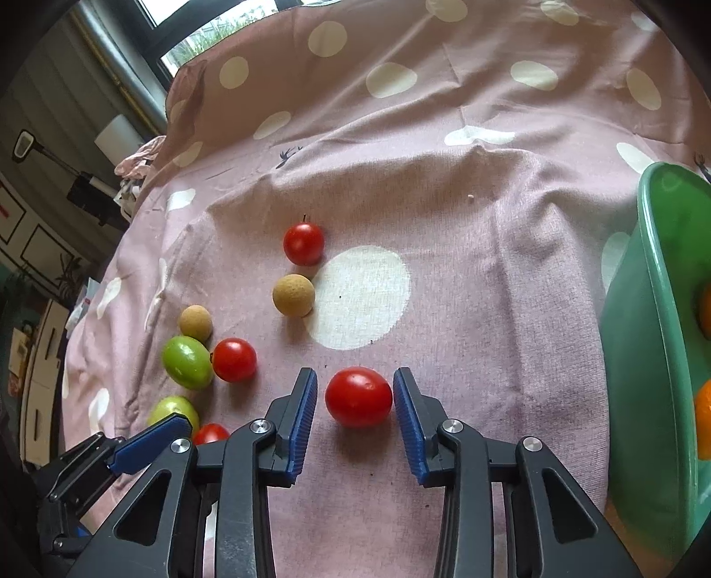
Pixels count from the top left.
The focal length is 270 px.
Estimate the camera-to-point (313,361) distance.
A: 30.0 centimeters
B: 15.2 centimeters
B: 15.2 centimeters
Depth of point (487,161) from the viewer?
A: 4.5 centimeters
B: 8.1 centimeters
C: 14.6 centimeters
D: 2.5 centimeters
C: 14.6 centimeters
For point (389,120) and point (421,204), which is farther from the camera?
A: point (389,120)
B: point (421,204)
A: point (389,120)
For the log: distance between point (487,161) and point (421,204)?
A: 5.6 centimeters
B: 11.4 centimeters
A: 5.6 centimeters
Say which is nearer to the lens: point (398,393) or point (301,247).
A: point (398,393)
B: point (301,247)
A: point (398,393)
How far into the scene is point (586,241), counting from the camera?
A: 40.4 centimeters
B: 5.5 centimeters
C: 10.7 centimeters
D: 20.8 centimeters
C: 10.7 centimeters
